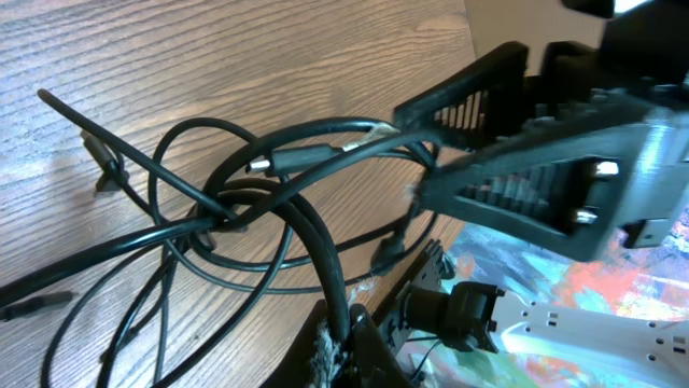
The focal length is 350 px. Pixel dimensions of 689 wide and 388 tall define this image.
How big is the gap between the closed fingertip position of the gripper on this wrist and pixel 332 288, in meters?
0.018

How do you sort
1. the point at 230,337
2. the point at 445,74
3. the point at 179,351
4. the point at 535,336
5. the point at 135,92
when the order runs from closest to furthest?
the point at 135,92 → the point at 179,351 → the point at 230,337 → the point at 535,336 → the point at 445,74

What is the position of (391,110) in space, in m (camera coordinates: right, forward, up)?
(0.075, 0.578, 0.139)

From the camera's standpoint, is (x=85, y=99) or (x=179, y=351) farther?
(x=179, y=351)

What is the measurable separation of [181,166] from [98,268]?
0.352ft

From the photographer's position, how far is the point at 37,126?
0.249 m

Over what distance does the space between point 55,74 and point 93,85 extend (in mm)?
23

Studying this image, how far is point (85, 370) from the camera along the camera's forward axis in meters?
0.268

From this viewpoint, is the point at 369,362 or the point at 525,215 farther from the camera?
the point at 525,215

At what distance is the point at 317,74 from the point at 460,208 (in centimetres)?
36.0

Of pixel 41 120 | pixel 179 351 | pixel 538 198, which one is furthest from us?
pixel 179 351

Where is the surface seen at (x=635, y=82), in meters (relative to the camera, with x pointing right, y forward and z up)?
(0.113, 0.135, 0.044)

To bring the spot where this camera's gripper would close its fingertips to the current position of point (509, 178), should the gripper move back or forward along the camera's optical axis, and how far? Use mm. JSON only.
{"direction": "forward", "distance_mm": 46}

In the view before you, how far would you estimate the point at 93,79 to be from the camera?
27.4cm

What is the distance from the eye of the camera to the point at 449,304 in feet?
1.537

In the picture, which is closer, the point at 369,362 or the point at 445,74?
the point at 369,362

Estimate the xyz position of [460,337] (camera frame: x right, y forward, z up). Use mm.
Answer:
(145, 440, -181)

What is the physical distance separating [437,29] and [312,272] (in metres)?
0.553

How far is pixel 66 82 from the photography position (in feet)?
0.859

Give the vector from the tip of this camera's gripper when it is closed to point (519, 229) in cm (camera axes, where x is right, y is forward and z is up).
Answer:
(7.4, 5.0, 1.9)

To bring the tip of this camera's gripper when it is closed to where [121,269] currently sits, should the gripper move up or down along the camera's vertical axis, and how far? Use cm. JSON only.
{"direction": "down", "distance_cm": 2.9}

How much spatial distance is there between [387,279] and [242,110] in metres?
0.340

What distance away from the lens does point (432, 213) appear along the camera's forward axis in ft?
2.199

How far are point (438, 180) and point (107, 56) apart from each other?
29.1 cm

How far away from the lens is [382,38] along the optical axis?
56.3cm

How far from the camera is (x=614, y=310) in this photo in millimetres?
965

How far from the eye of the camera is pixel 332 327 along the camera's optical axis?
7.7 centimetres
